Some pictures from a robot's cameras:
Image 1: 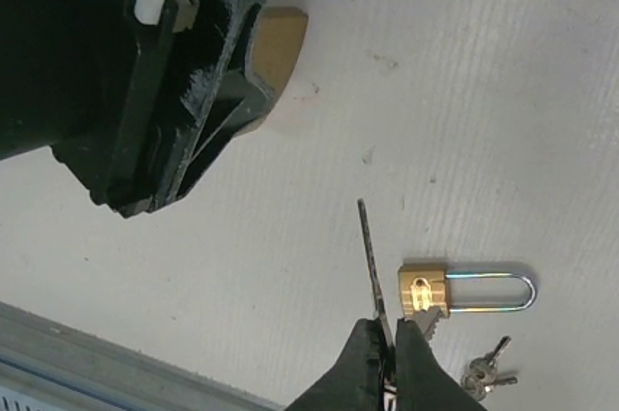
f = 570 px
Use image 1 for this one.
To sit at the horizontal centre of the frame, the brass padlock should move left.
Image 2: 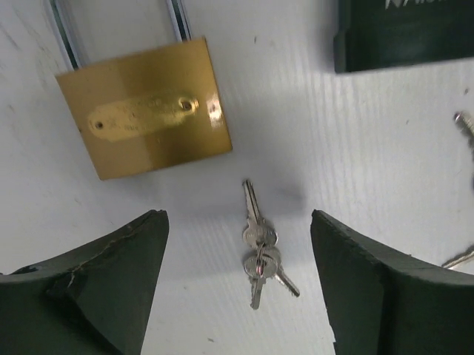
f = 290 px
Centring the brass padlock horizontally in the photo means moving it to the right.
